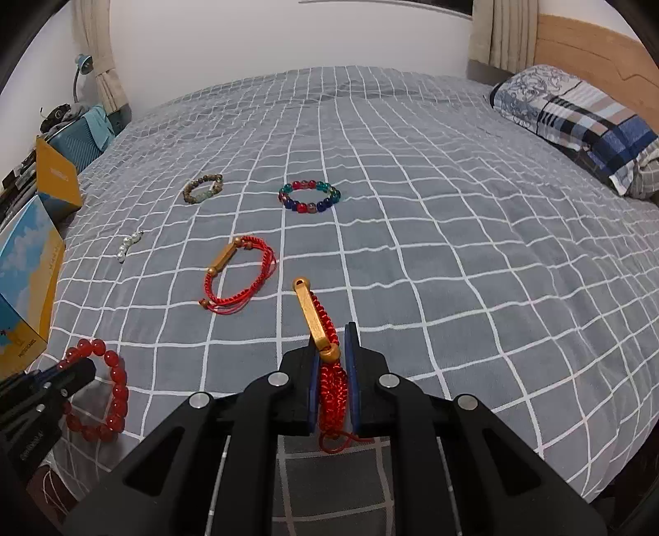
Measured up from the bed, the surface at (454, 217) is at 0.000 m.
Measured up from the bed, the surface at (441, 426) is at 0.070 m.
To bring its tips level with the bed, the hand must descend 0.023 m.
